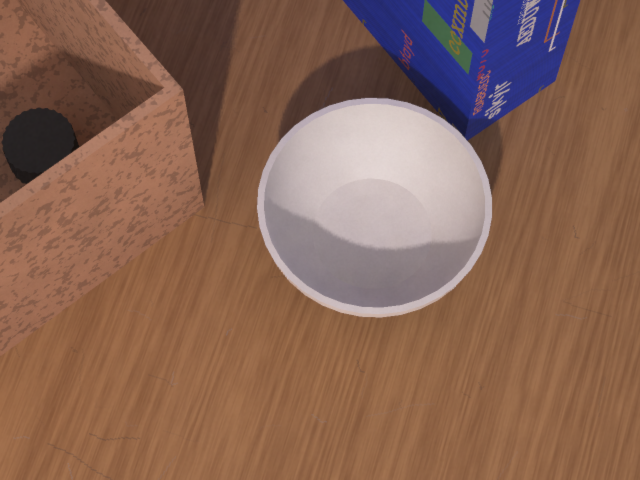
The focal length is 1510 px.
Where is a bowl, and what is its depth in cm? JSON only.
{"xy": [374, 207], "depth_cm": 71.0}
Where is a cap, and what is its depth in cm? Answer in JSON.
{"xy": [37, 142], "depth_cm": 70.4}
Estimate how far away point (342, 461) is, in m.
0.669
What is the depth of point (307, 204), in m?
0.706
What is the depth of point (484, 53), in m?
0.645
